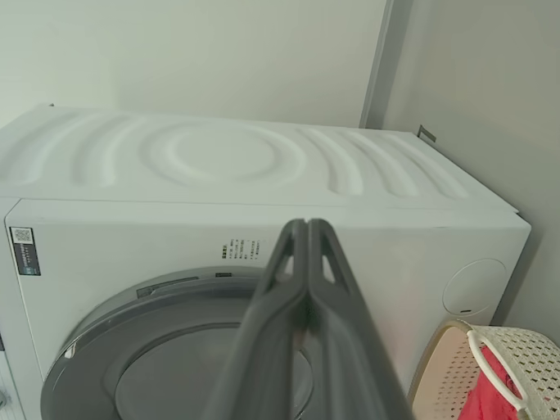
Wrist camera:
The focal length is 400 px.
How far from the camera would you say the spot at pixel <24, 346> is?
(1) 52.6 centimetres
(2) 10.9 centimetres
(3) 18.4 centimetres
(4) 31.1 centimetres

1

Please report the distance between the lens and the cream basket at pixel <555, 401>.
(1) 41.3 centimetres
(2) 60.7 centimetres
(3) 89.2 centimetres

1

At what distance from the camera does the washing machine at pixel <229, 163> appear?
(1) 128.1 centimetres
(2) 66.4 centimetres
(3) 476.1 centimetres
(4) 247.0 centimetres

2

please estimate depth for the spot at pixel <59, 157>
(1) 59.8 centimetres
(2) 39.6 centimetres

1

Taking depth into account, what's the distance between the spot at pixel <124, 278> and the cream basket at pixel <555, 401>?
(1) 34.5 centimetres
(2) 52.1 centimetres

2

